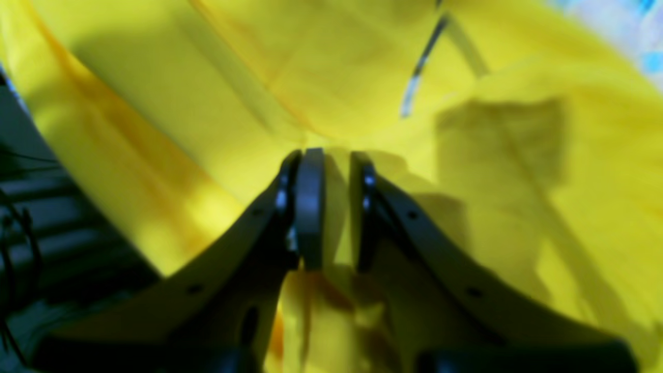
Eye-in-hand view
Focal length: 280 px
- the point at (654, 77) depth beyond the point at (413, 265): 0.03 m
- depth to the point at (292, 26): 0.13 m
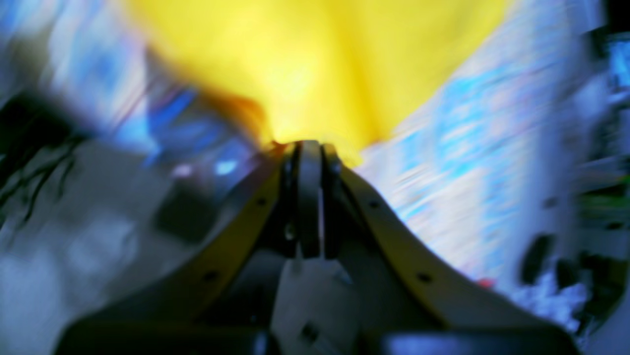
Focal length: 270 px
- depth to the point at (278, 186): 0.09 m
